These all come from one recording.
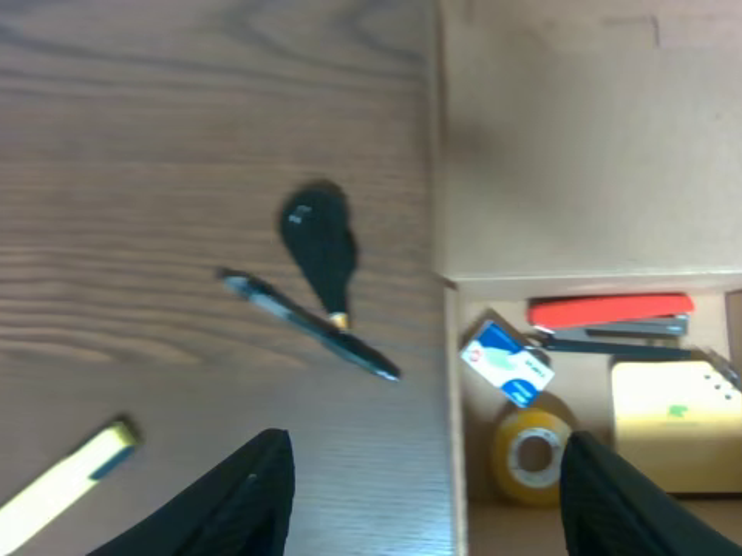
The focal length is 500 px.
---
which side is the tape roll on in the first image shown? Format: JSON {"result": "right"}
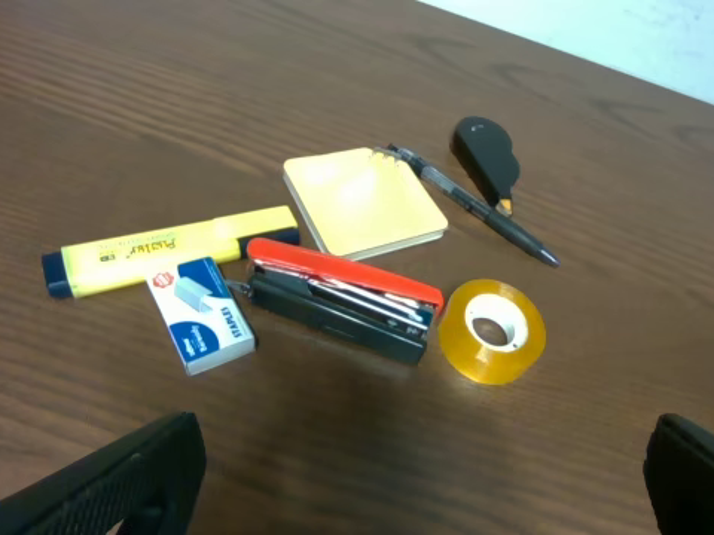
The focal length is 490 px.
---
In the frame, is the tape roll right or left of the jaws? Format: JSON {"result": "right"}
